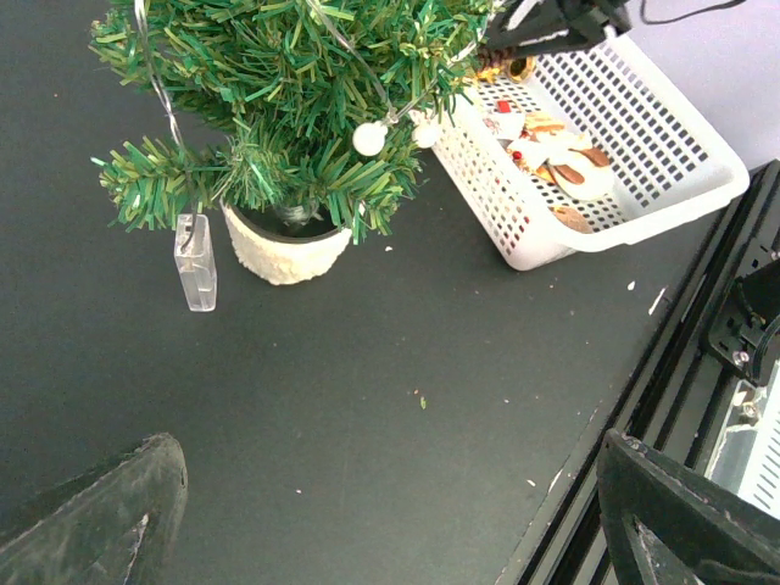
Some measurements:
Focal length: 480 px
By how much should the gripper move forward to bring its tips level with the white ball located at (369, 134)?
6.5 in

Please check if the fingers are aligned to the pot located at (280, 258) within 1.6 in. Yes or no?
No

With respect to the gripper, is the white ball located at (369, 134) located on the left or on the right?
Left

In the gripper frame, how far must I translate up or down so I'm aligned with the white ball located at (369, 134)?
1.7 in up

What would it take, sideways and vertically, for the arm to point at the tree located at (252, 66)?
2.4 in left, then 2.8 in up

From the fingertips, how far forward (along the gripper axis) is the tree located at (252, 66)?
5.7 in

